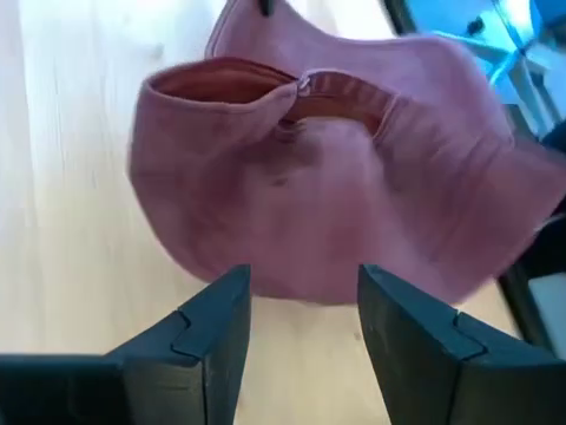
Of the spot at pixel column 105, row 167 and the spot at pixel column 425, row 364, which lies nearer to the camera? spot at pixel column 425, row 364
Of the two, the spot at pixel column 114, row 121 and the spot at pixel column 396, row 326, which one is farther back? spot at pixel column 114, row 121
which of the spot at pixel column 485, row 307 and the spot at pixel column 412, row 299 does the camera see from farther away spot at pixel column 485, row 307
Between the spot at pixel column 485, row 307 and the spot at pixel column 396, row 326, what's the distance? Use cm. No need to be exact. 27
Is it more than 71 cm from the camera to the spot at pixel column 464, row 309? no
Please give distance of the spot at pixel column 114, row 121 from the spot at pixel column 464, row 309. Use cm. No need to be exact. 30
How far is the spot at pixel column 412, row 299 to the spot at pixel column 105, row 167? Use cm. No need to be exact. 23
